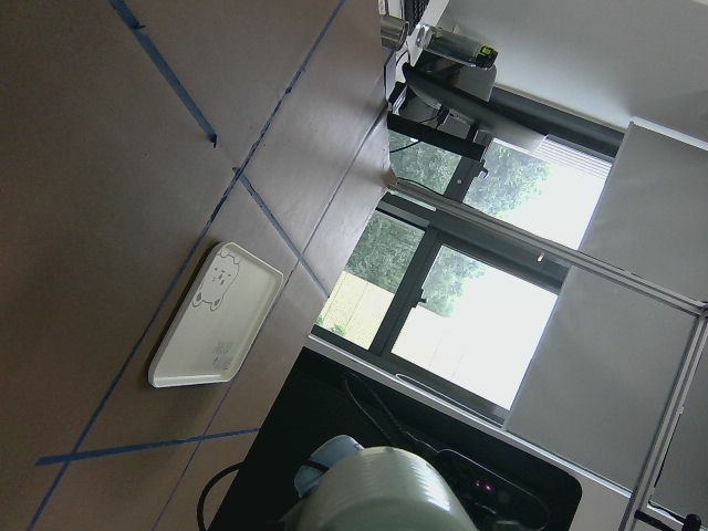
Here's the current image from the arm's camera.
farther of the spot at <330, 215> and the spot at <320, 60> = spot at <330, 215>
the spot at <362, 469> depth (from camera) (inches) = 6.0
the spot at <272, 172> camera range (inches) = 30.1
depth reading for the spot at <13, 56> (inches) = 13.2
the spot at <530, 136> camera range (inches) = 41.5
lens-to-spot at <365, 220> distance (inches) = 57.4
